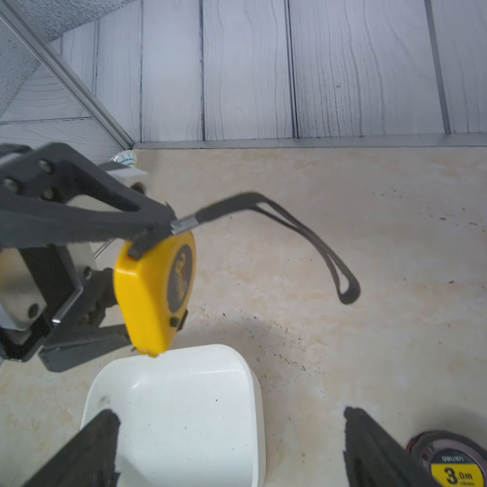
Query: Along the gripper's forward direction, how far do the fingertips have left to the round dark tape measure at pixel (461, 465)? A rough figure will do. Say it as you would aloud.
Result: Sixty-seven millimetres
Query: Looking at the image, how far left or right of the fingertips is the round dark tape measure at pixel (461, 465)? A rough figure will do. Say it as you would aloud.
Result: Right one hundred eighty-five millimetres
Query: Per the end effector's camera, does it need to go up or down to point at the round dark tape measure at pixel (461, 465)?
Result: Down
